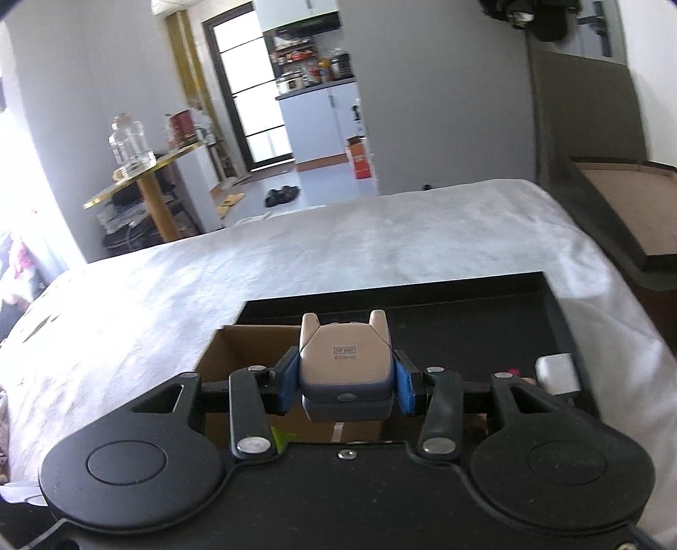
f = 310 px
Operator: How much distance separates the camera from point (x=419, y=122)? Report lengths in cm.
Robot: about 137.4 centimeters
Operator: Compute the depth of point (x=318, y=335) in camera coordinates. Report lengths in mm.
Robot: about 124 millimeters
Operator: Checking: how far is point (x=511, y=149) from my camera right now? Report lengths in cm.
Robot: about 139.0 centimeters
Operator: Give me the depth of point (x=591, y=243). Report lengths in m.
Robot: about 0.390 meters
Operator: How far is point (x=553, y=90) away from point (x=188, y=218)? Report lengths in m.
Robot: about 1.876 meters
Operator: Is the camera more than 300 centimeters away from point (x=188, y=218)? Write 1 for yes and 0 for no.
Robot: 0
